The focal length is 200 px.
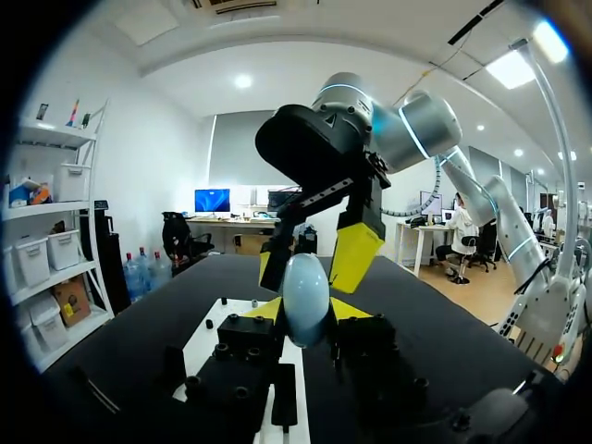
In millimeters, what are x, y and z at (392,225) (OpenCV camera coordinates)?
(1301, -9, 2703)

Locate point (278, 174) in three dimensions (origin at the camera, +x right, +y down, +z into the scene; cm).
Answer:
(-39.2, -76.5, 281.1)

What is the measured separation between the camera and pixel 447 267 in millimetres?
2358

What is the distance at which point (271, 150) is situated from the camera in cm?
17.5

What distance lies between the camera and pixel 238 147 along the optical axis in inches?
108.42

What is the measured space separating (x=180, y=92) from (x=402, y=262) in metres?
4.02

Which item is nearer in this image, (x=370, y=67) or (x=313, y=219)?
(x=370, y=67)

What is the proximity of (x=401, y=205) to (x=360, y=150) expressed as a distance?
114.95 inches

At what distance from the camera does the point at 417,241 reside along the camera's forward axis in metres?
2.61

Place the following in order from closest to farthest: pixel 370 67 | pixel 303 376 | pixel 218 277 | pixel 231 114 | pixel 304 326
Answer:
pixel 304 326, pixel 303 376, pixel 218 277, pixel 370 67, pixel 231 114

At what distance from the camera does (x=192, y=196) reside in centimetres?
278.5

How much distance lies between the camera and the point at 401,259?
2.63 m

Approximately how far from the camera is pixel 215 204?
8.641 feet

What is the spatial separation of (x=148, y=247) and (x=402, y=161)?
2.60 meters

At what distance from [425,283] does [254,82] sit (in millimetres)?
2628

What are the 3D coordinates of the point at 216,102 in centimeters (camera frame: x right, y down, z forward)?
(-131.5, -184.0, 225.6)

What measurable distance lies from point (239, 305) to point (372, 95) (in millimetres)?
437

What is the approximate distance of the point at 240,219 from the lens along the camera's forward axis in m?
2.34

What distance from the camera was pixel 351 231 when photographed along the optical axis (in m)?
0.11

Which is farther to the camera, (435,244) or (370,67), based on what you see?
(435,244)

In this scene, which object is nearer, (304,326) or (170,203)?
(304,326)

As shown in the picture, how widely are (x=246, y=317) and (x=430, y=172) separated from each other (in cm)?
345.8

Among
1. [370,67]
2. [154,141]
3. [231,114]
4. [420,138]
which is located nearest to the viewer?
[420,138]
